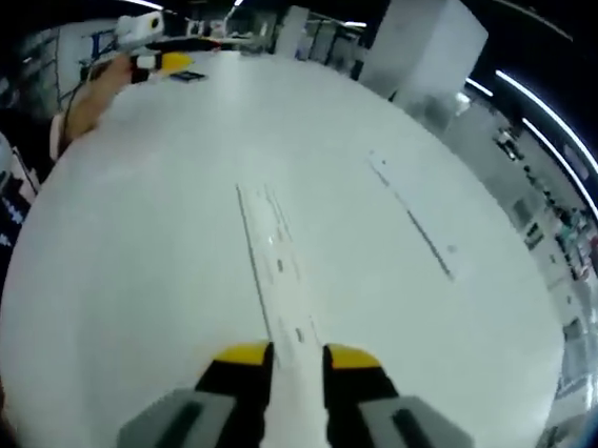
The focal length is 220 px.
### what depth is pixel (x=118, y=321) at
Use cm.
The depth is 11.3 centimeters.

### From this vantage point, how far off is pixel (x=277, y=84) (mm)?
I'd estimate 610 millimeters.

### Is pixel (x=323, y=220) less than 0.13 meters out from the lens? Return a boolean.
false

